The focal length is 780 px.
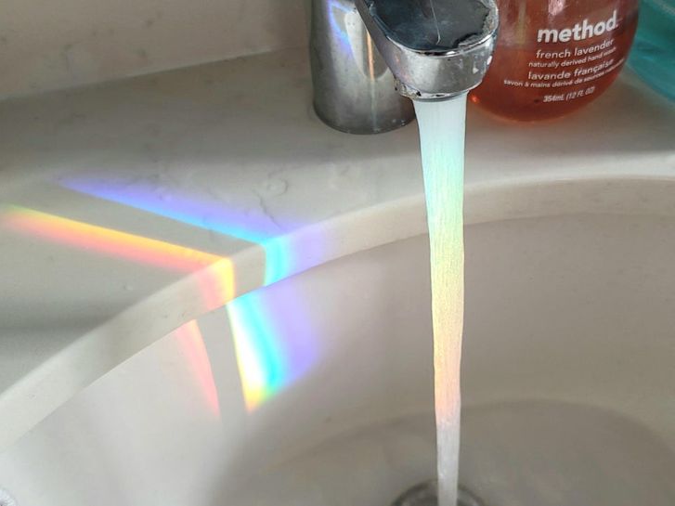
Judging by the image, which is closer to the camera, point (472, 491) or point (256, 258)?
point (256, 258)

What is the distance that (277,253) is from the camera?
382 millimetres

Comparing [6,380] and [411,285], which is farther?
[411,285]

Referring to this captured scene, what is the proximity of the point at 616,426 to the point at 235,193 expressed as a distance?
0.30 meters

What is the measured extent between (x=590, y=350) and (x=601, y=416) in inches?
2.0

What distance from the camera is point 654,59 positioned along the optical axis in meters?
0.45

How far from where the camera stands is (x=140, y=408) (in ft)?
1.37

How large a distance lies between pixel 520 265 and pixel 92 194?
246 millimetres

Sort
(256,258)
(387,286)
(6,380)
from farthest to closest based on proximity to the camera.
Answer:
(387,286) > (256,258) > (6,380)

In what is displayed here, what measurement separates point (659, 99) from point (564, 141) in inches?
2.9

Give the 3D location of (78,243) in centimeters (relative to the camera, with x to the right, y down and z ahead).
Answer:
(-13, 0, 38)

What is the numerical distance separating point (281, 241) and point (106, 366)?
10cm

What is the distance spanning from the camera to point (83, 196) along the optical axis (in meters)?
0.41

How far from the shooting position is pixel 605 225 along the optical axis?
441mm

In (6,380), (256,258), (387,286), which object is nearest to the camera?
(6,380)

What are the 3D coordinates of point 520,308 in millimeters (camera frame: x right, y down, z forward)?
(113, 34, 482)

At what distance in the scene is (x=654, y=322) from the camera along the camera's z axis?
18.9 inches

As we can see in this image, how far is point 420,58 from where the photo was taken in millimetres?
283

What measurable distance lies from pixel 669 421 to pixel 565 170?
0.21m

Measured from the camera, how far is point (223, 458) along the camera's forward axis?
18.8 inches

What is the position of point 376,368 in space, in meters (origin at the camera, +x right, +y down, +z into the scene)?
(0.02, 0.07, 0.49)

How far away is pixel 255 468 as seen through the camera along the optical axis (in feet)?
1.64

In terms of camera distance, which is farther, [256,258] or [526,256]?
[526,256]
